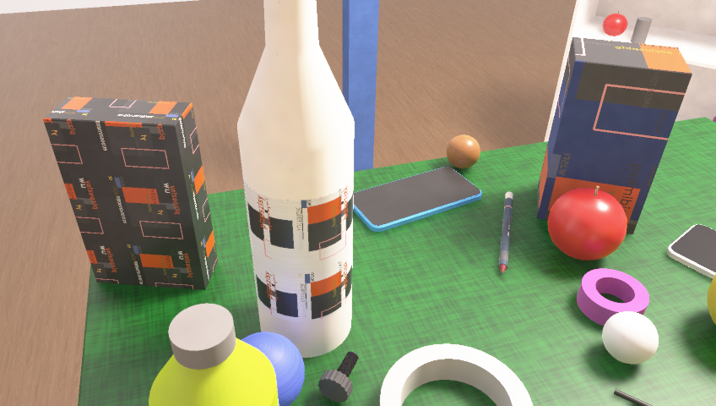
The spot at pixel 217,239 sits 567 mm from the camera.
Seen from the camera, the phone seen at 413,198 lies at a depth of 618 mm.
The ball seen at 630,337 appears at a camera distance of 426 mm.
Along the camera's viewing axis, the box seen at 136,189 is 450 mm out.
